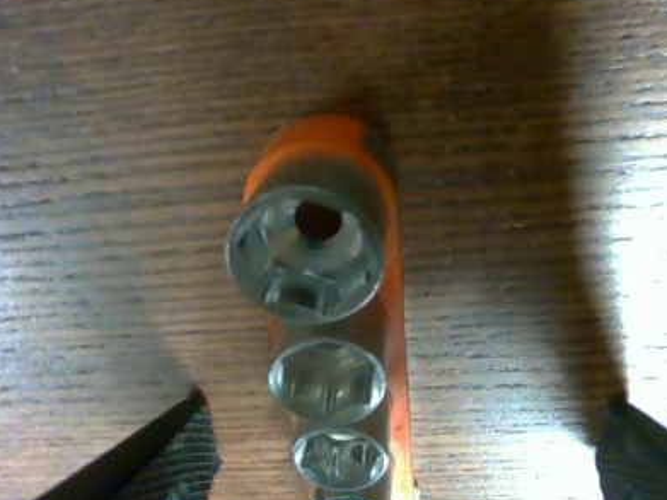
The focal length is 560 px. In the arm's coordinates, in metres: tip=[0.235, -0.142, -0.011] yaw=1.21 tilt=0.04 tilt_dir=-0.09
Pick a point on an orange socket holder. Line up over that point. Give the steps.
Orange socket holder: at (330, 135)
Going straight down, the gripper lands at: (398, 428)
Error right in the picture ≈ -0.009 m
Error up in the picture ≈ 0.054 m
Picture right, in the arm's axes = (cos(yaw), sin(yaw)) = (cos(1.21), sin(1.21)) = (0.353, 0.936)
Picture up, in the arm's axes = (-sin(yaw), cos(yaw)) = (-0.936, 0.353)
Move = error right × picture right + error up × picture up = -0.009 × (0.353, 0.936) + 0.054 × (-0.936, 0.353) = (-0.054, 0.011) m
Goal = tip + move = (0.235, -0.142) + (-0.054, 0.011) = (0.181, -0.131) m
Length of the move = √((-0.054)² + 0.011²) = 0.055 m
Lined up before the move (within 0.02 m)? 0.055 ≥ 0.02, so no
